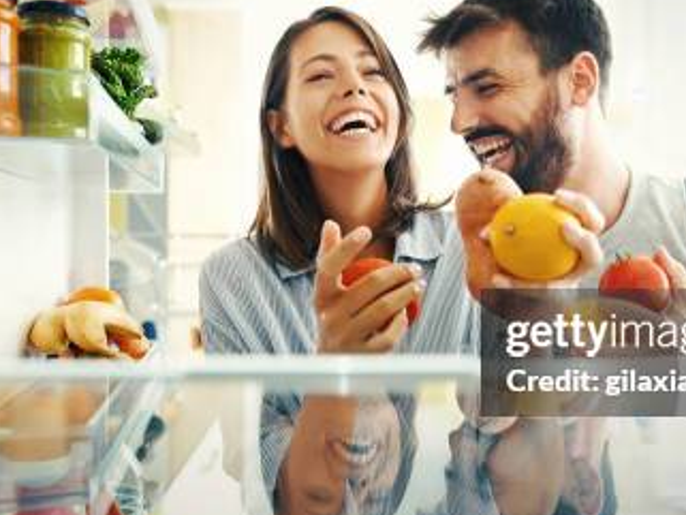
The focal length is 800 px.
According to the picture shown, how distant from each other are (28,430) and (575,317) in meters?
0.59

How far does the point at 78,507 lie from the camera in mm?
784

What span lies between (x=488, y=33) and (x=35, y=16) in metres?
0.48

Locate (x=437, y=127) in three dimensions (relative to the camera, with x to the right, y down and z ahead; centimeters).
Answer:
(10, -14, 88)

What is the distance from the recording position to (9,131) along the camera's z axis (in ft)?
2.57

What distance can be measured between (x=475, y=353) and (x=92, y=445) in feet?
1.37

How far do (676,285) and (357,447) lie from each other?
15.5 inches

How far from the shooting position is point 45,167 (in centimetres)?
89

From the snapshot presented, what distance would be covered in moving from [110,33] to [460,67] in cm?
39

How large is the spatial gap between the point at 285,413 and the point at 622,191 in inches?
17.7

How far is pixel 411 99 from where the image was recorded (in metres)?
0.87

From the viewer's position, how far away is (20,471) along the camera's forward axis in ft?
2.68

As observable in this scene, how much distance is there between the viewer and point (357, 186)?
886 millimetres

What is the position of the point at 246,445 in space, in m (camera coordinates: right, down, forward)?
(-0.10, 0.20, 0.85)

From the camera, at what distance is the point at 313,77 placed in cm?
87

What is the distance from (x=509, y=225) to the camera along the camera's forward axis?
89cm

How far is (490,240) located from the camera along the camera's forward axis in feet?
2.91

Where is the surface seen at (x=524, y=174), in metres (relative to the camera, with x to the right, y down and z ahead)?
(0.21, -0.09, 0.90)
